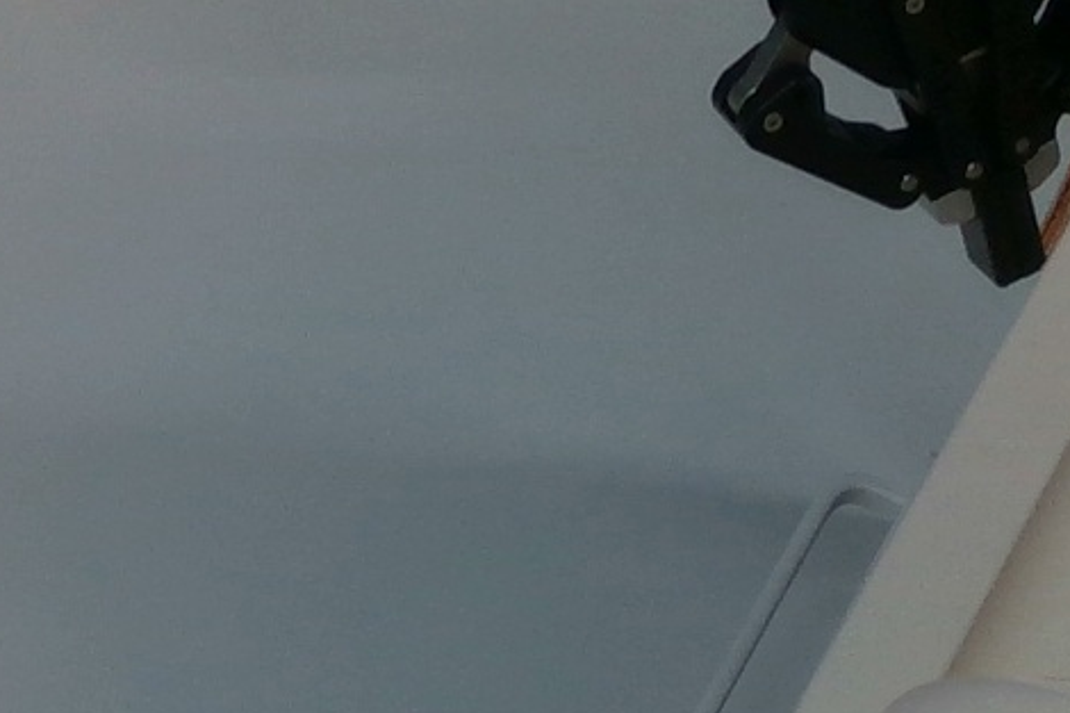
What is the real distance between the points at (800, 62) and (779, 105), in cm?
1.4
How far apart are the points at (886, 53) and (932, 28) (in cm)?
1.4
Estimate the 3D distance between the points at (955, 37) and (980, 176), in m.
0.042
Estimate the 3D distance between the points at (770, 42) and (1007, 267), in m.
0.103
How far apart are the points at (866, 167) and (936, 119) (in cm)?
2.2
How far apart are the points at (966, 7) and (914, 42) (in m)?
0.020
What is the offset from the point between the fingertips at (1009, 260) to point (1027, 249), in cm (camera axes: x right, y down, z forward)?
0.2, -0.1, -1.1
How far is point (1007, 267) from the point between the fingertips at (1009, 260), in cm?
1.3
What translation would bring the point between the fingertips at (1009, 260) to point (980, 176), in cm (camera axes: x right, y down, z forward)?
-1.8, -1.7, -3.4
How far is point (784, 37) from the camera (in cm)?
52.8
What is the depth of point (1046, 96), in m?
0.554
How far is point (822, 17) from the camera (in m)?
0.520
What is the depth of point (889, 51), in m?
0.530
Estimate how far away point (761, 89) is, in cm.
53.2
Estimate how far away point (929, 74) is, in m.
0.530
